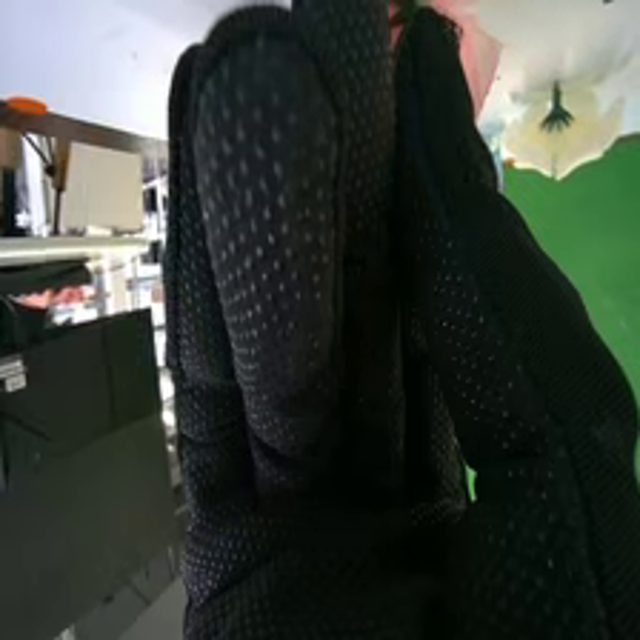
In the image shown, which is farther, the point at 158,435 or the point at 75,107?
the point at 158,435

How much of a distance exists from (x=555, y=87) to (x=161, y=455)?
0.903m

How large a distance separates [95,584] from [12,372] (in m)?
0.303

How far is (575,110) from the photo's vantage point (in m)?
0.158

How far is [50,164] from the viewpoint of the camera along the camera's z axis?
74.6 cm

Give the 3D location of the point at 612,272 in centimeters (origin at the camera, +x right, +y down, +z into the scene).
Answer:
(83.6, -7.3, 92.4)

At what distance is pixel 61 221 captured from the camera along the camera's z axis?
0.758m

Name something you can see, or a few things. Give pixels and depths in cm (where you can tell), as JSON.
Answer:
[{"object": "cream flower", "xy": [558, 127], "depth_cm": 16.0}, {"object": "pink flower", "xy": [481, 55]}]

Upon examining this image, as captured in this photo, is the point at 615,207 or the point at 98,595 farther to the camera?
the point at 615,207

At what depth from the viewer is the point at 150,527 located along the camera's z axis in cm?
80.6

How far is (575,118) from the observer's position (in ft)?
0.520

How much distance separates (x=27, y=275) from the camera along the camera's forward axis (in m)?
0.634

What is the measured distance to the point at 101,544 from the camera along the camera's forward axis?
71.9 centimetres

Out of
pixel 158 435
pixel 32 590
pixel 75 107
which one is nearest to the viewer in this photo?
pixel 75 107

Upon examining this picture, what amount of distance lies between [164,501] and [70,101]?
2.719 ft

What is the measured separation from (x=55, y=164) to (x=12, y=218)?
7.81 inches

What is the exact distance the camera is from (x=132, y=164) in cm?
188.7

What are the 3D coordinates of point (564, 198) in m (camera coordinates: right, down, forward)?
(0.741, -0.207, 0.984)
